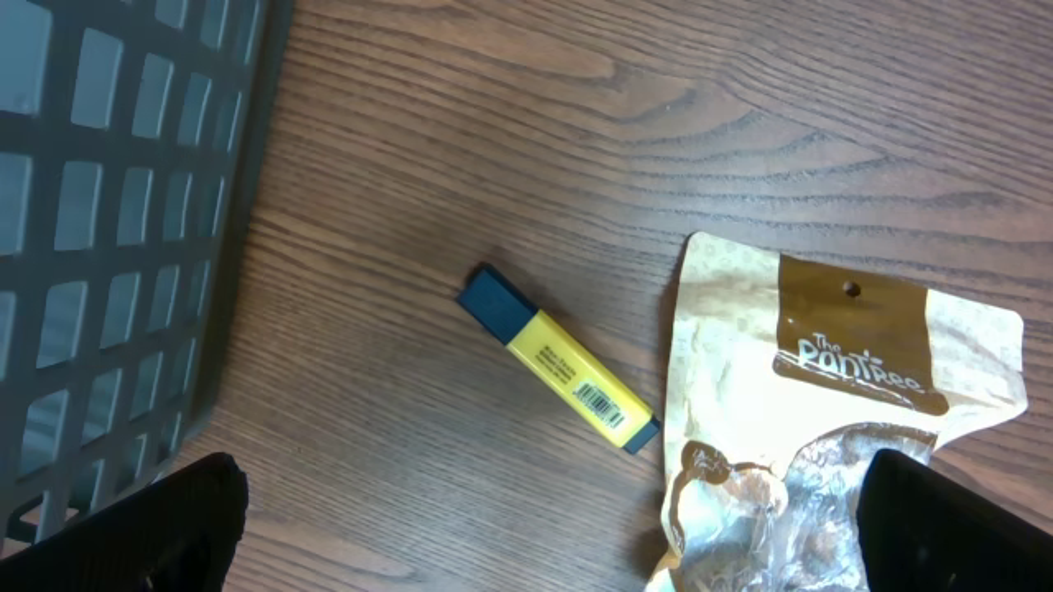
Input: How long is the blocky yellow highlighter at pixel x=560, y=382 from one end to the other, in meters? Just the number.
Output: 0.116
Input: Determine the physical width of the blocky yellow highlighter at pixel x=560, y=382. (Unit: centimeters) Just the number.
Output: 2.5
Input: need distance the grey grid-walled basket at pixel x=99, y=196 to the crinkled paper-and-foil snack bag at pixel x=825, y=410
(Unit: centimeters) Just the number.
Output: 27.4
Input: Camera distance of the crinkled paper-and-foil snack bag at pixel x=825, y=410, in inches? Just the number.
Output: 9.0
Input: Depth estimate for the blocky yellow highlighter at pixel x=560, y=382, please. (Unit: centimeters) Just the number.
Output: 25.5
